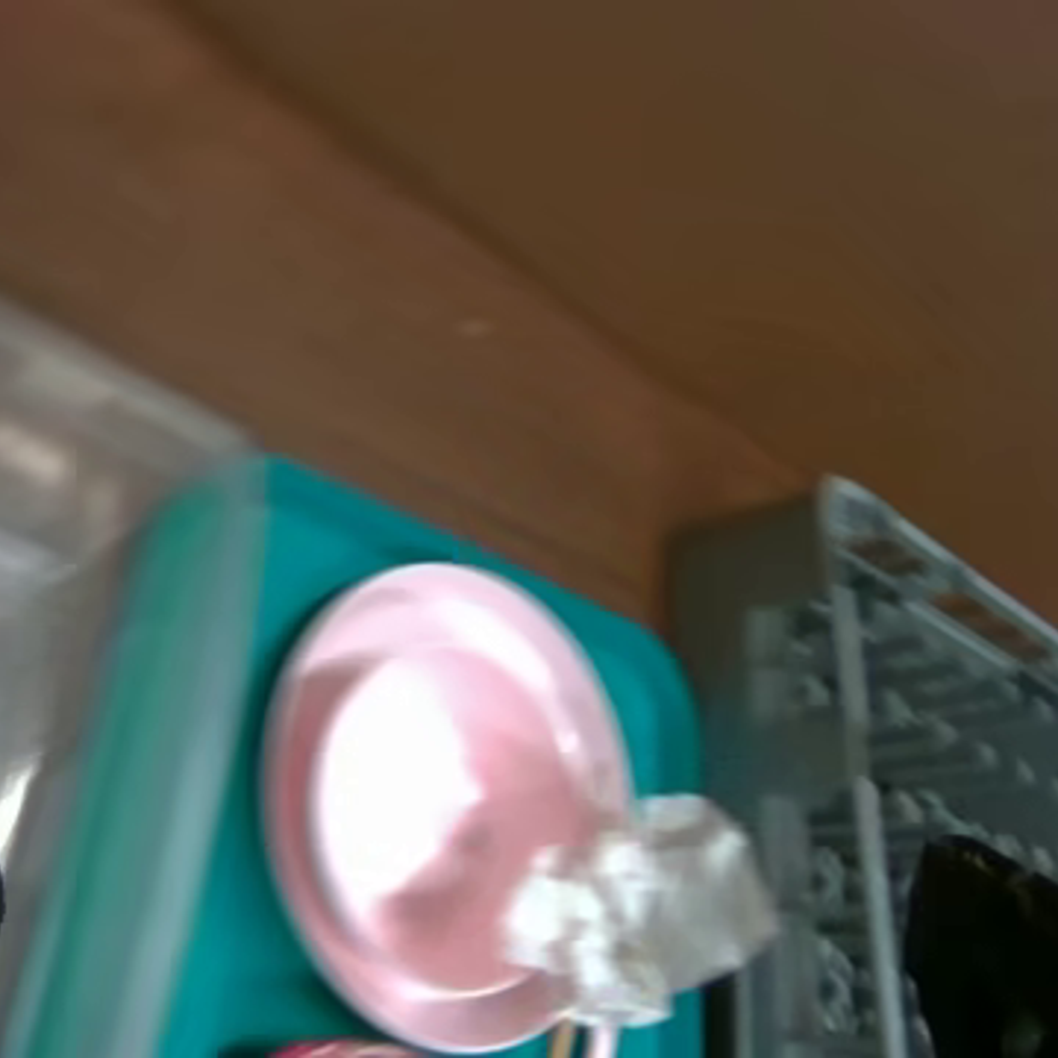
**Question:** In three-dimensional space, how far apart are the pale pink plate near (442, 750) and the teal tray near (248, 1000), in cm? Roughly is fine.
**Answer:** about 12 cm

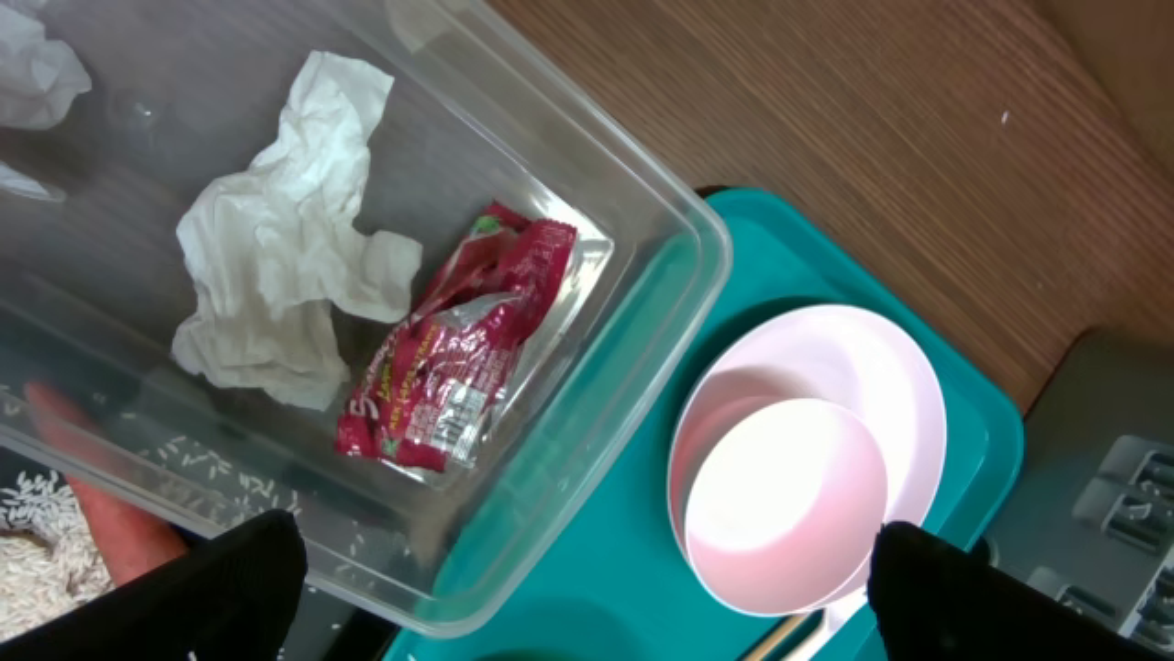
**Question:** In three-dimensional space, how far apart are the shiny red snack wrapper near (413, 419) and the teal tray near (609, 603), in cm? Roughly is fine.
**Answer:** about 17 cm

